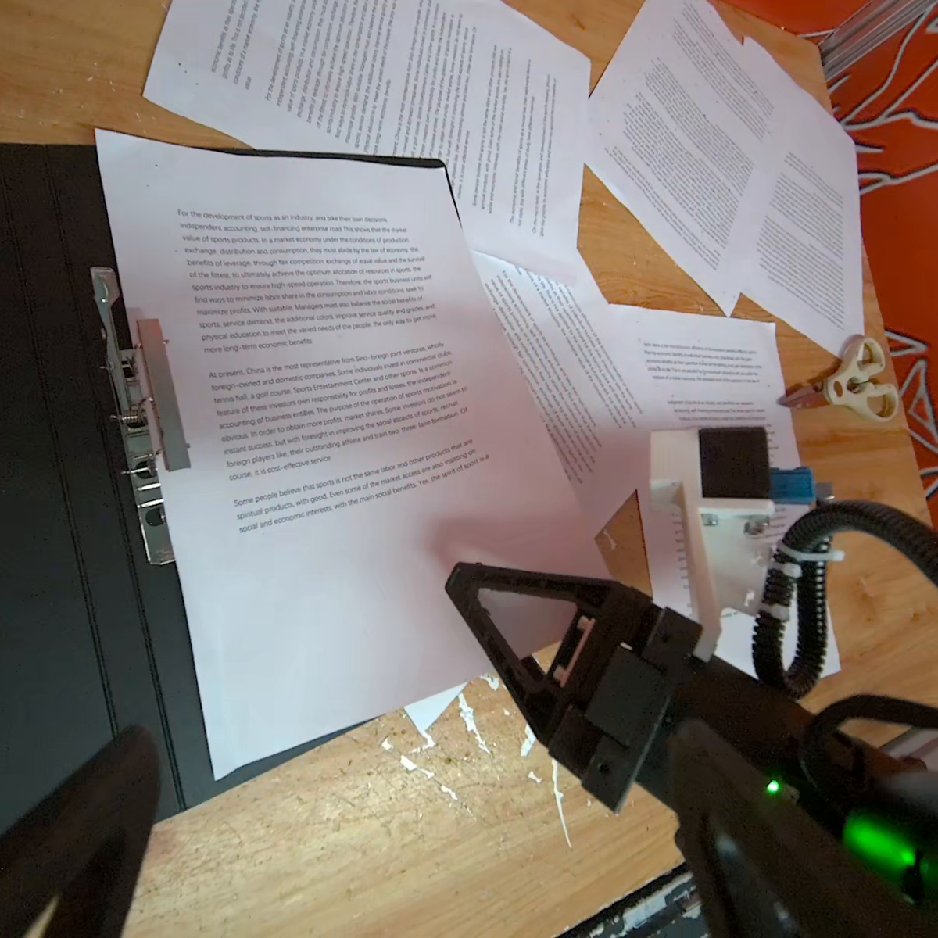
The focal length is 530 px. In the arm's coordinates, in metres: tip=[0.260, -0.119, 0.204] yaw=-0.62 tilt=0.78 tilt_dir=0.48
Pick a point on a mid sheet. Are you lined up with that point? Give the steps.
Mid sheet: pixel (376, 467)
Going straight down, the gripper lands at: (245, 641)
Error right in the image ≈ 0.068 m
Error up in the image ≈ 0.088 m
Image right, in the arm's axes = (cos(yaw), sin(yaw)) = (cos(-0.62), sin(-0.62)) = (0.814, -0.581)
Image up, in the arm's axes = (-sin(yaw), cos(yaw)) = (0.581, 0.814)
Move = error right × image right + error up × image up = 0.068 × (0.814, -0.581) + 0.088 × (0.581, 0.814) = (0.106, 0.032) m
Target = tip + move = (0.260, -0.119) + (0.106, 0.032) = (0.366, -0.087) m
Length of the move = √(0.106² + 0.032²) = 0.111 m
Lined up (within 0.02 m)? 0.111 ≥ 0.02, so no
